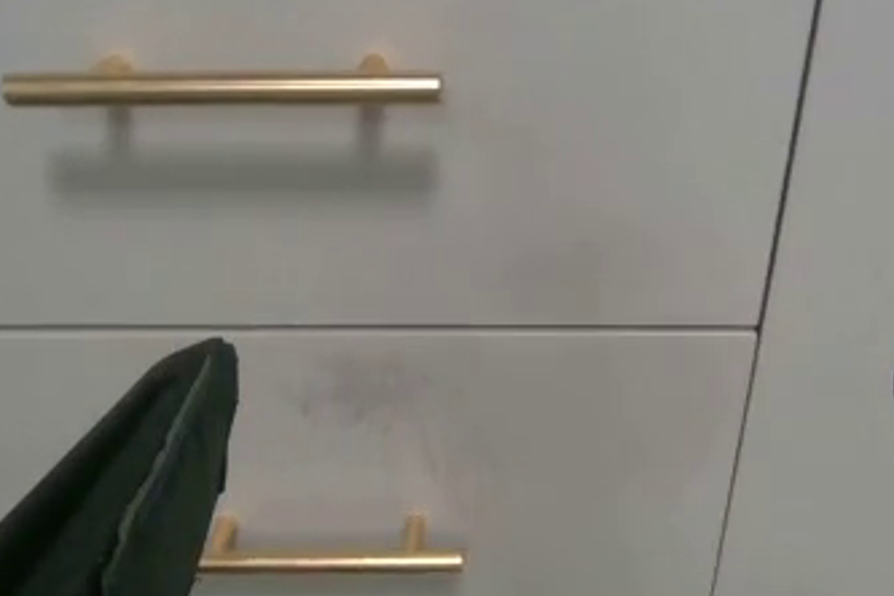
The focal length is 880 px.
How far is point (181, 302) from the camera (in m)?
0.365
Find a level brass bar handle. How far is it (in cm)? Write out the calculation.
Pixel: (226, 89)
Edges: (4, 80), (441, 80)
Size in pixels = 441 − 4 = 437 px
Real size ≈ 14.3 cm
Depth = focal length × real size ÷ size in pixels = 880 × 14.3 ÷ 437 = 28.8 cm
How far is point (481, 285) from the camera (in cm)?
36.4
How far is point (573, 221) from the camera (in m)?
0.347
